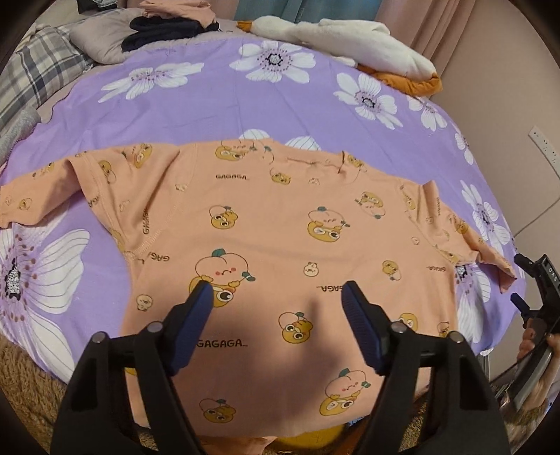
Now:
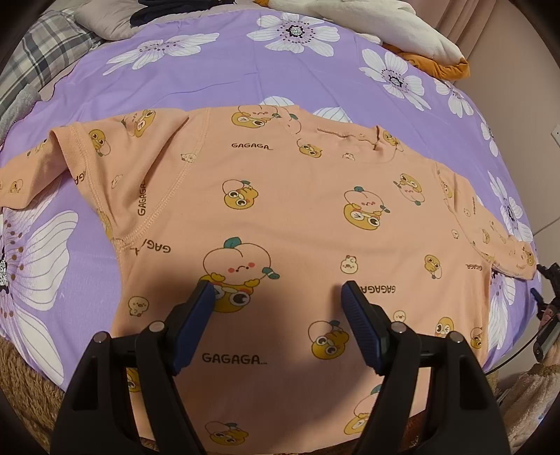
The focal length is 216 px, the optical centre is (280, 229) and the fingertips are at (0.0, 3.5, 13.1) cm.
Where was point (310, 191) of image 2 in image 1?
[279, 213]
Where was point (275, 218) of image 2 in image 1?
[251, 234]
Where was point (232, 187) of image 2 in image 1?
[217, 211]
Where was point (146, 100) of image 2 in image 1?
[141, 133]
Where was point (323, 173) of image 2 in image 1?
[291, 197]
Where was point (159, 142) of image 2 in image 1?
[157, 174]
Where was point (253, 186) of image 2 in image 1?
[234, 210]
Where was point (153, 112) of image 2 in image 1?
[149, 147]
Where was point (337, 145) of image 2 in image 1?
[304, 172]
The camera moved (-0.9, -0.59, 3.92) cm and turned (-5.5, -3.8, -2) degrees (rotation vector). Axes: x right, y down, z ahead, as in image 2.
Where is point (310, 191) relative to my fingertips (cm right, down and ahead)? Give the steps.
Same point in image 1: (279, 213)
Lens distortion: small
With the camera's turn undone = (279, 213) rotated by (5.5, 3.8, 2) degrees = (294, 192)
Shift in x = 294 - 310 = -16 px
Pixels from centre = 294 - 280 = 14 px
Depth = (focal length * move right - pixels from centre * move ahead) / shift = (216 * (-0.9) - 14 * 3.92) / (-16) = (-194.4 - 54.88) / (-16) = -249.28 / (-16) = 15.6 cm
Right of the camera = (x - centre x) * depth / focal length = (310 - 280) * 15.6 / 216 = 2.2 cm
Down from the camera = (y - centre y) * depth / focal length = (191 - 229) * 15.6 / 216 = -2.7 cm
From the fingertips = (right, down, depth) - fingertips = (2.2, -2.7, 15.6) - (0.0, 3.5, 13.1) = (2.2, -6.2, 2.5) cm
If I closed now, would that point be between the fingertips? no
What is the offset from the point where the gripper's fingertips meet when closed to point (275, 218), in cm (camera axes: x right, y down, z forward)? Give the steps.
Same point in image 1: (251, 234)
Lens distortion: small
With the camera's turn undone = (251, 234) rotated by (5.5, 3.8, 2) degrees = (266, 213)
Shift in x = 266 - 275 = -9 px, too small to triangulate
Estimated depth ≈ 14.1 cm
Right of the camera = (x - centre x) * depth / focal length = (275 - 280) * 14.1 / 216 = -0.3 cm
Down from the camera = (y - centre y) * depth / focal length = (218 - 229) * 14.1 / 216 = -0.7 cm
From the fingertips = (right, down, depth) - fingertips = (-0.3, -0.7, 14.1) - (0.0, 3.5, 13.1) = (-0.3, -4.2, 1.0) cm
If I closed now, would that point be between the fingertips? no
